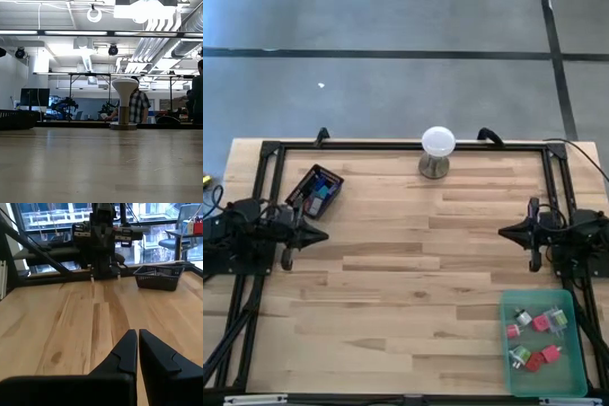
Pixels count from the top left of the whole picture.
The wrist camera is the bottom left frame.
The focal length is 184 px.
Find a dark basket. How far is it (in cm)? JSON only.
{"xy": [159, 276], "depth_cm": 59.0}
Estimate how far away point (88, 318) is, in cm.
47.3
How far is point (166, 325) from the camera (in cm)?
42.6
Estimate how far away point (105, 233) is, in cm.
54.6
